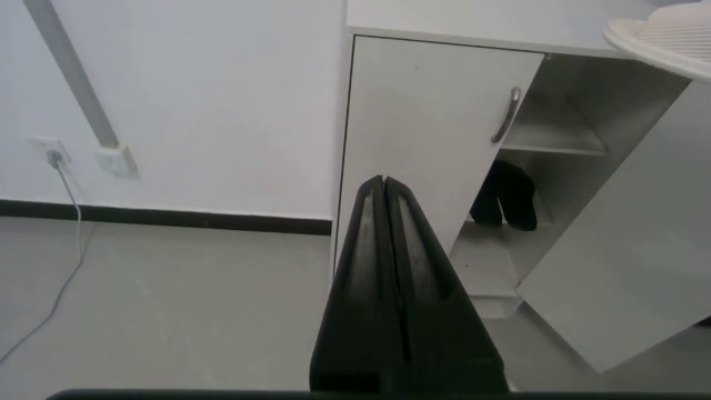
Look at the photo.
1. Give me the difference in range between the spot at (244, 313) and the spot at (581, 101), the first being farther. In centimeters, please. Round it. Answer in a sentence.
The spot at (244, 313) sits 25 cm further back.
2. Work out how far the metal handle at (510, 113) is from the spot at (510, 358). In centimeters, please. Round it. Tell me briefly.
About 82 cm apart.
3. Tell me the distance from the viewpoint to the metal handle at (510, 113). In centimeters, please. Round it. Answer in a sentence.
The depth is 56 cm.
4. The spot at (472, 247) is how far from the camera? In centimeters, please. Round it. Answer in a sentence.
That's 111 cm.
